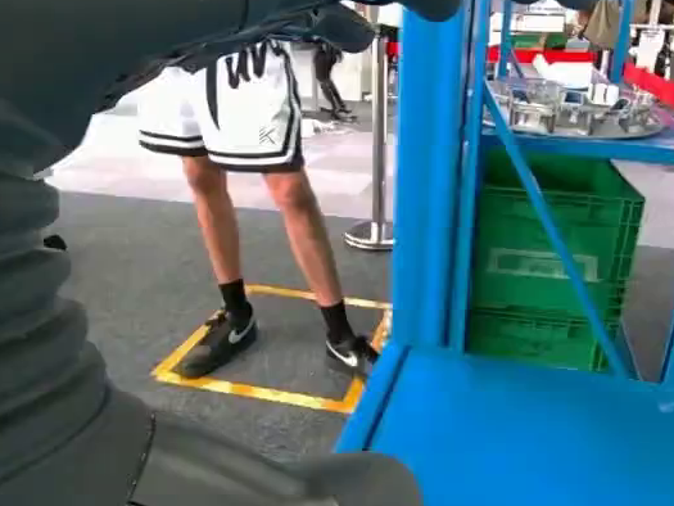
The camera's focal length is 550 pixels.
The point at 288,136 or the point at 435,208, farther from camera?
point at 288,136

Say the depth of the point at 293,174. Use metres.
1.32

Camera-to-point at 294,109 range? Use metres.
1.29

